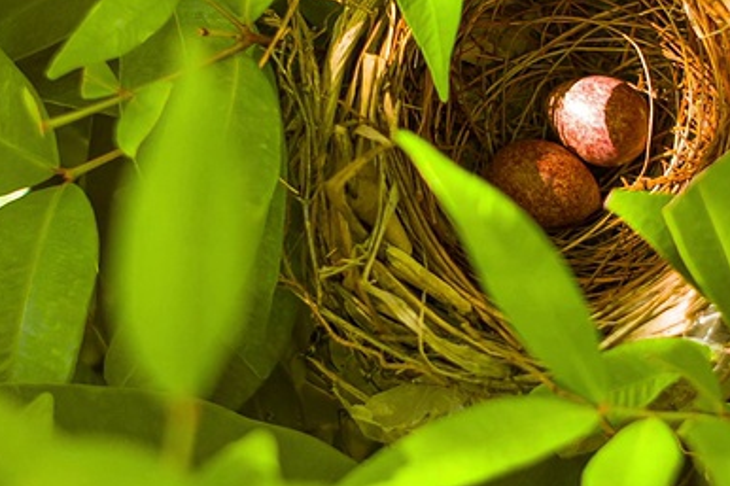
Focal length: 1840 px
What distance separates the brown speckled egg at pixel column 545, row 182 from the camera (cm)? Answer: It's 34.4 centimetres away.
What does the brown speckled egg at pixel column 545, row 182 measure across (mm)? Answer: I'd put it at 14 millimetres.
